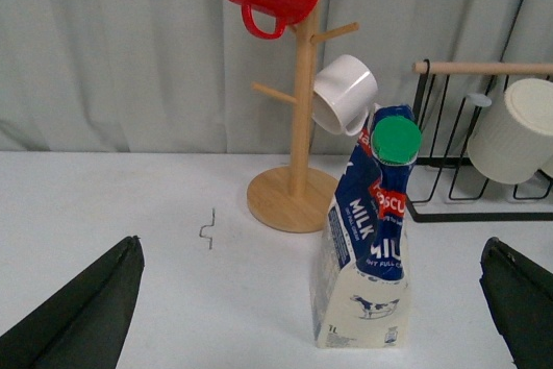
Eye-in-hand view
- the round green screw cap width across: 3 centimetres
